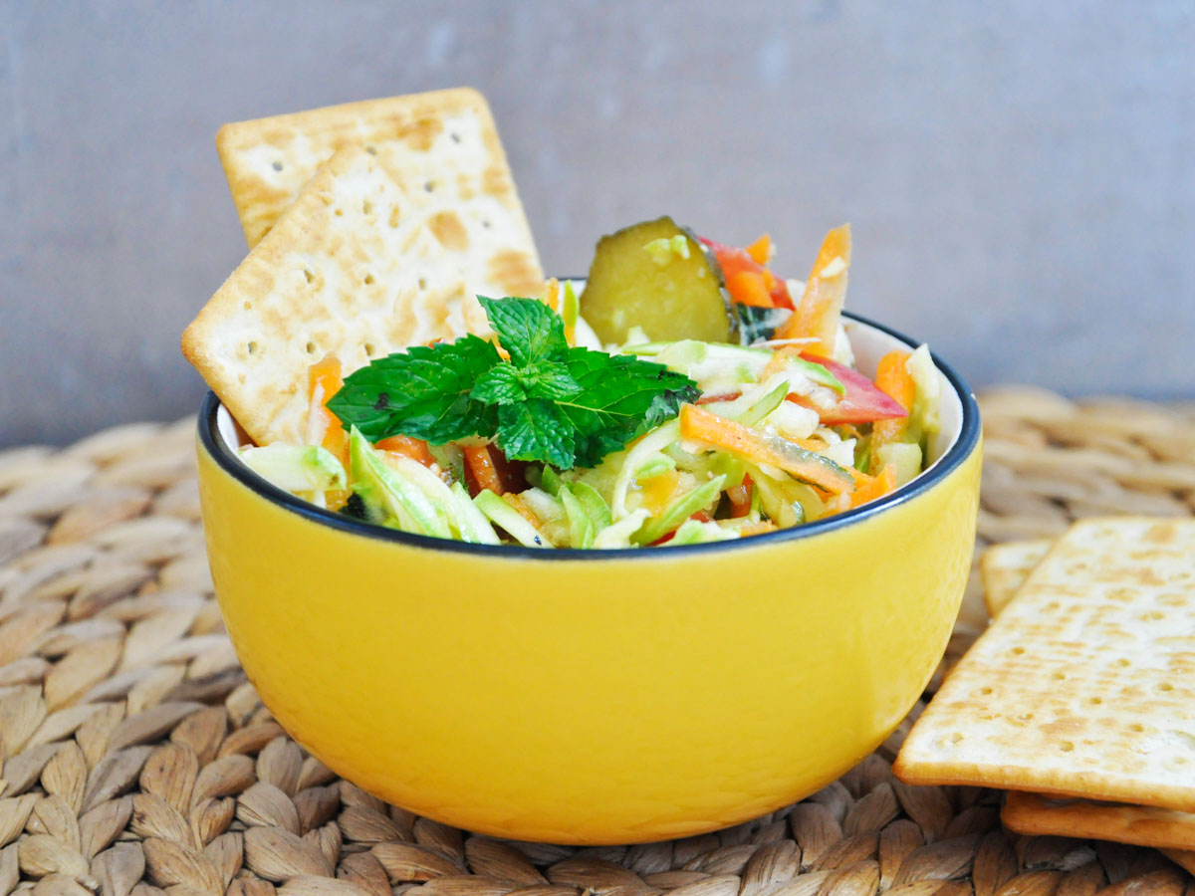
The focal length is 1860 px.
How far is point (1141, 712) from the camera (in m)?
0.330
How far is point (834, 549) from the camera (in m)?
0.290
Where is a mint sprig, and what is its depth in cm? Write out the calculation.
Location: (514, 393)
Endpoints: (342, 389), (697, 393)
Span in pixels = √((697 − 342)² + (393 − 389)²) = 355 px
Physical span ≈ 6.0 cm
Depth = focal length × physical span ÷ span in pixels = 1860 × 6.0 ÷ 355 = 31.4 cm
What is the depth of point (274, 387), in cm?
33.2
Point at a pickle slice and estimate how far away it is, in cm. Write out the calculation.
Location: (656, 287)
Endpoints: (590, 271), (729, 304)
Span in pixels = √((729 − 590)² + (304 − 271)²) = 143 px
Physical span ≈ 2.8 cm
Depth = focal length × physical span ÷ span in pixels = 1860 × 2.8 ÷ 143 = 36.4 cm
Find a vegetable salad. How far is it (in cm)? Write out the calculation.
Location: (622, 408)
Endpoints: (245, 456), (933, 370)
Span in pixels = √((933 − 245)² + (456 − 370)²) = 693 px
Physical span ≈ 11.8 cm
Depth = focal length × physical span ÷ span in pixels = 1860 × 11.8 ÷ 693 = 31.7 cm
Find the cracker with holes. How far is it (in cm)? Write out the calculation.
Location: (417, 161)
Endpoints: (223, 125), (525, 216)
Span in pixels = √((525 − 223)² + (216 − 125)²) = 315 px
Physical span ≈ 6.6 cm
Depth = focal length × physical span ÷ span in pixels = 1860 × 6.6 ÷ 315 = 39.0 cm
